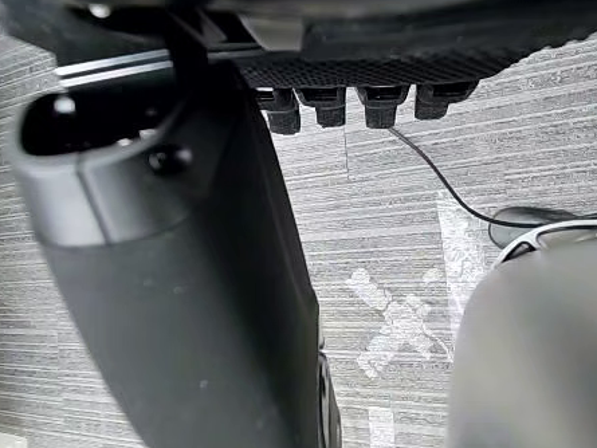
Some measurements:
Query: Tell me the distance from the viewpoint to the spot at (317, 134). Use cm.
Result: 70.0 centimeters
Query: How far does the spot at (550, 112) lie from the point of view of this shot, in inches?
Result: 20.9 inches
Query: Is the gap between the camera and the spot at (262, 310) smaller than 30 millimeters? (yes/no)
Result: no
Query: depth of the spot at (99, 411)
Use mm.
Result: 996 millimeters
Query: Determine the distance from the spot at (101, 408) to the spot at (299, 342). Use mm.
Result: 1090 millimeters
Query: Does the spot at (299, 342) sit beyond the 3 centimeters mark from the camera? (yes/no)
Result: yes
